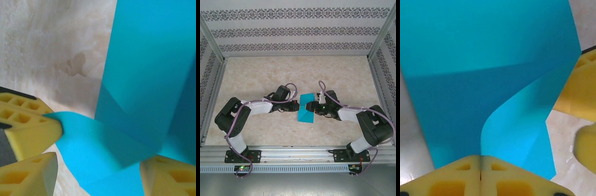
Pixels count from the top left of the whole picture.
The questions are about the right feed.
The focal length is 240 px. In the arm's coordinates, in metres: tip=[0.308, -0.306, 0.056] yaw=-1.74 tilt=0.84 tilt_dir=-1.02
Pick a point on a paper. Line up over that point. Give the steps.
Paper: at (471, 27)
Spot straight below the gripper: (433, 150)
Error right in the picture ≈ 0.015 m
Error up in the picture ≈ 0.065 m
Picture right, in the arm's axes = (cos(yaw), sin(yaw)) = (cos(-1.74), sin(-1.74)) = (-0.168, -0.986)
Picture up, in the arm's axes = (-sin(yaw), cos(yaw)) = (0.986, -0.168)
Move = error right × picture right + error up × picture up = 0.015 × (-0.168, -0.986) + 0.065 × (0.986, -0.168) = (0.062, -0.026) m
Target = tip + move = (0.308, -0.306) + (0.062, -0.026) = (0.370, -0.332) m
Length of the move = √(0.062² + (-0.026)²) = 0.067 m
Already lined up (within 0.02 m)? 0.067 ≥ 0.02, so no
